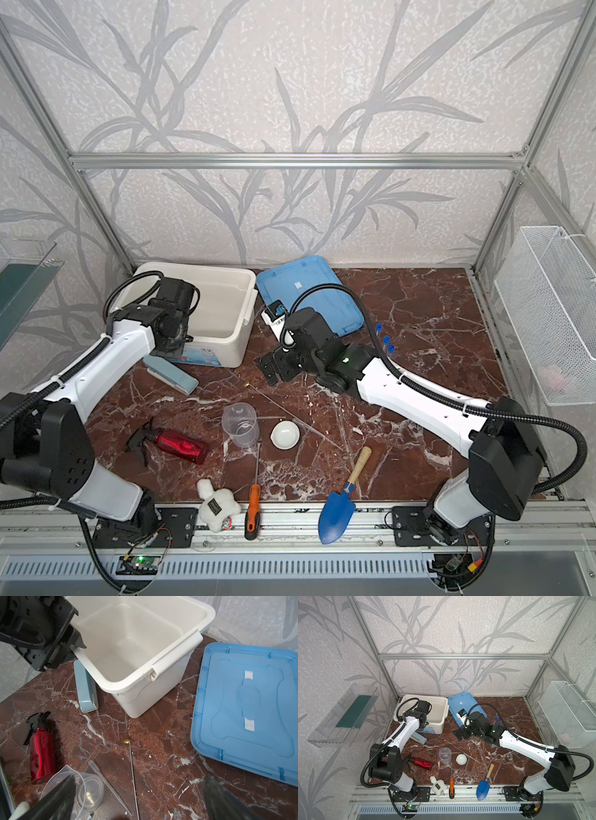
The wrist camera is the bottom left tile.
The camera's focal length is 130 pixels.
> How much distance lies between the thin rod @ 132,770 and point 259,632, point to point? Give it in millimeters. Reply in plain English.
The estimated distance from point 259,632 to the thin rod @ 132,770 is 508 millimeters.
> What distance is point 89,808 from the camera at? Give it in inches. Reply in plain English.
The distance between the lens and point 89,808 is 9.9 inches.
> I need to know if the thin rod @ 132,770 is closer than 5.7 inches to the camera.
No
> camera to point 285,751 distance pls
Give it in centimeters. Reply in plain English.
The distance between the lens and point 285,751 is 28.7 centimeters.
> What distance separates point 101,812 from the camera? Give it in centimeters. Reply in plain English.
Looking through the camera, point 101,812 is about 25.1 centimeters away.
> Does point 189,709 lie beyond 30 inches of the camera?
No
